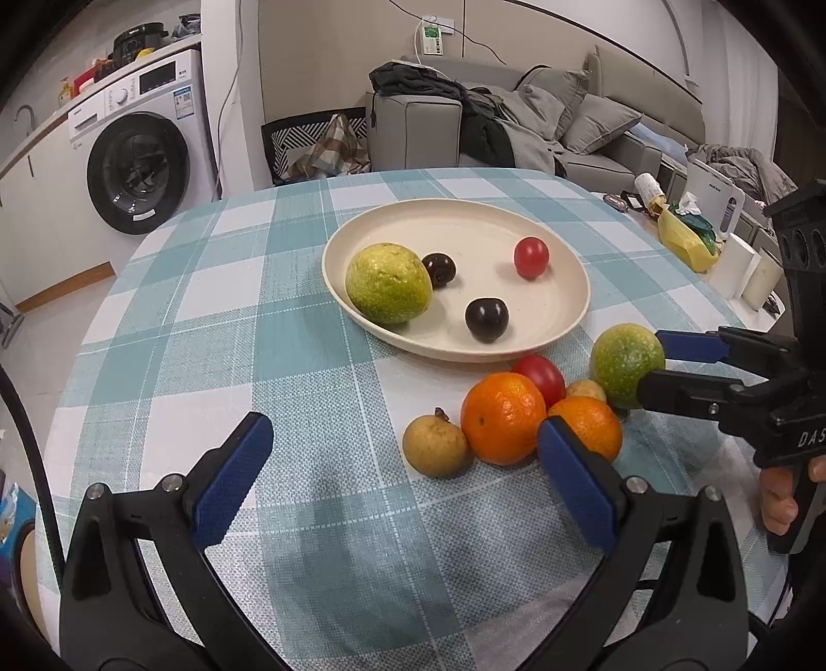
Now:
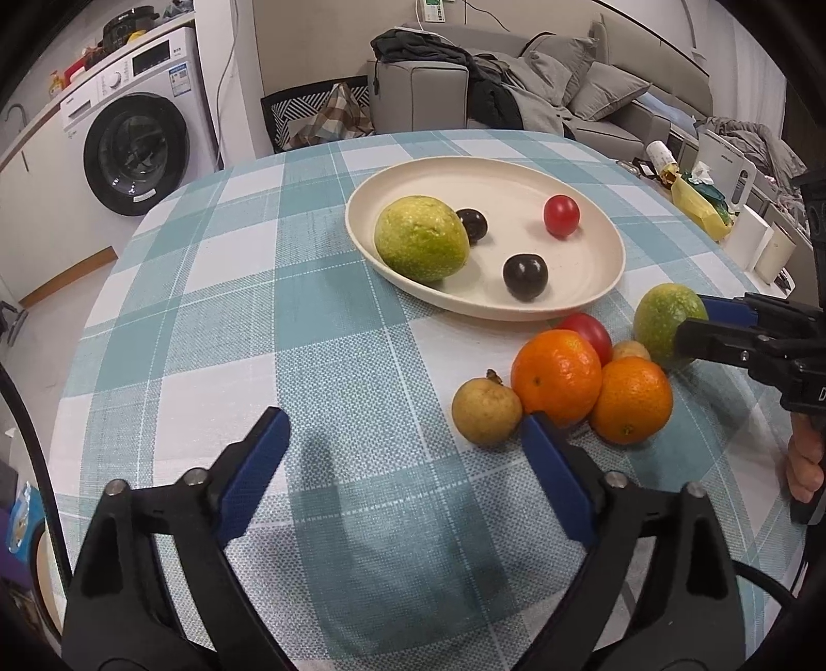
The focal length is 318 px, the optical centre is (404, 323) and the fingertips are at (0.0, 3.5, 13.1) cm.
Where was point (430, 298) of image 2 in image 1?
[391, 340]
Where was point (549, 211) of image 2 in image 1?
[518, 254]
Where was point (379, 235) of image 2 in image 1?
[349, 280]
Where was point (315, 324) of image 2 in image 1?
[291, 359]
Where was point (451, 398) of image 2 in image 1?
[403, 432]
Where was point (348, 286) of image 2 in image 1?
[323, 325]
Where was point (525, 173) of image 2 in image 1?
[501, 215]
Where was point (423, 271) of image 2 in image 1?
[387, 315]
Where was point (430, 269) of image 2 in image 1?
[393, 313]
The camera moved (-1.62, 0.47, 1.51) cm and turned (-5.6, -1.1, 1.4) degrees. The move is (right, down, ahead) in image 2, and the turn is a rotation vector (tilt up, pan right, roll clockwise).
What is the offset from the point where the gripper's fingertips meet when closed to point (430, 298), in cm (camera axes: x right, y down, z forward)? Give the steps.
In image 1: (391, 340)
Lens distortion: small
With the camera's turn undone = (391, 340) rotated by (5.6, 1.1, -1.4) degrees = (397, 309)
Shift in x = 397 - 430 = -33 px
Pixels from centre = 397 - 404 = -7 px
Depth = (focal length × move right - pixels from centre × move ahead) / shift = (318 × (-1.62) - (-7) × 1.51) / (-33) = (-515.16 - (-10.57)) / (-33) = -504.59 / (-33) = 15.3 cm
Right of the camera = (x - centre x) × depth / focal length = (430 - 404) × 15.3 / 318 = 1.3 cm
Down from the camera = (y - centre y) × depth / focal length = (298 - 323) × 15.3 / 318 = -1.2 cm
Offset = (right, down, depth) - fingertips = (1.3, -1.2, 15.3) - (0.0, 3.5, 13.1) = (1.3, -4.7, 2.2) cm
Would the fingertips close on that exact spot? no
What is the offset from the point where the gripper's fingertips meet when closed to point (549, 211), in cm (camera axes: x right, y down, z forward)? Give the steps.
In image 1: (518, 254)
Lens distortion: too large to triangulate
Depth ≈ 20.8 cm
Right of the camera ≈ 10.7 cm
Down from the camera ≈ -8.2 cm
Offset = (right, down, depth) - fingertips = (10.7, -8.2, 20.8) - (0.0, 3.5, 13.1) = (10.7, -11.7, 7.7) cm
Would the fingertips close on that exact spot? no
